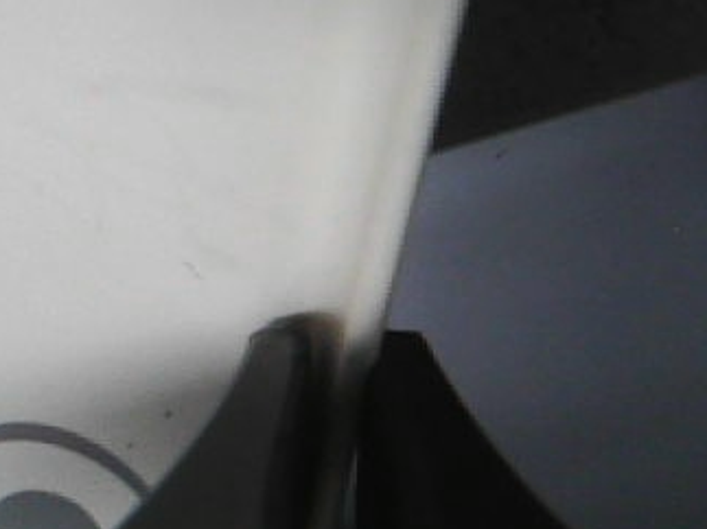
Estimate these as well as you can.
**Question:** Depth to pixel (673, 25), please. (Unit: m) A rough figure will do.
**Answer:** roughly 0.27 meters

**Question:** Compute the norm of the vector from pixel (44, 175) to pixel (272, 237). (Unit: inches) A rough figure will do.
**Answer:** roughly 1 inch

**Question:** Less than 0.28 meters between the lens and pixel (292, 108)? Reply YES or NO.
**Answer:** YES

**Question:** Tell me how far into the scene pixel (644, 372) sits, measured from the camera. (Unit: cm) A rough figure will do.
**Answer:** roughly 108 centimeters

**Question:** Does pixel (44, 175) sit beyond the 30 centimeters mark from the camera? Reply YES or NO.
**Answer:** NO

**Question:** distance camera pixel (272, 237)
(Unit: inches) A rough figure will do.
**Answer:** roughly 5 inches

